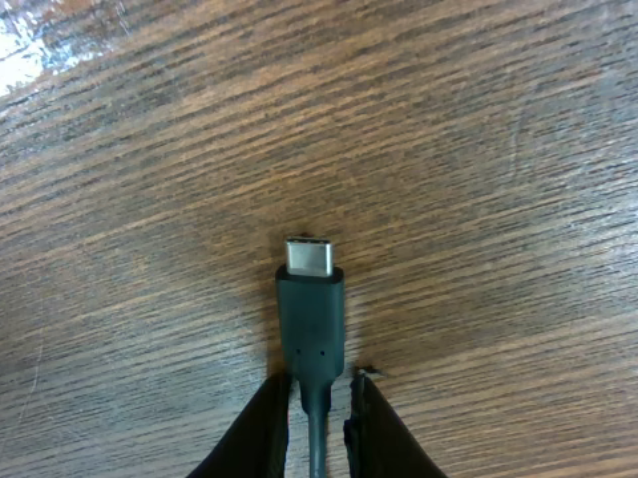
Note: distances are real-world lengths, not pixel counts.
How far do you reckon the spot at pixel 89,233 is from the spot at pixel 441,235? approx. 6.4 centimeters
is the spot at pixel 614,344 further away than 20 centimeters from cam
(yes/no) no
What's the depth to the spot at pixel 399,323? approx. 8.7 centimeters
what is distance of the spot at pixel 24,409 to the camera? approx. 10.0 centimeters
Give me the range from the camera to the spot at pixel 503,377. approx. 9.3 centimeters
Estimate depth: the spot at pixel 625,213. approx. 7.5 centimeters
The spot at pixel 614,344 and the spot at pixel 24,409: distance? approx. 13.2 centimeters
